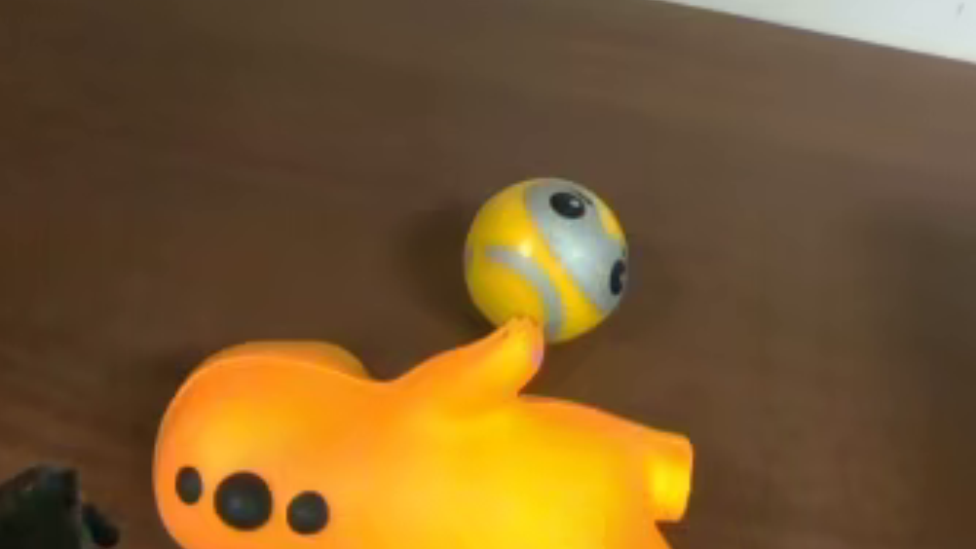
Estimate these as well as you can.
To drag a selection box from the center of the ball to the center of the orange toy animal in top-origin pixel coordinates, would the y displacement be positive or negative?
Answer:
positive
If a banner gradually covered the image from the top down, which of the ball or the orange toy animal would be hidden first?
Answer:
the ball
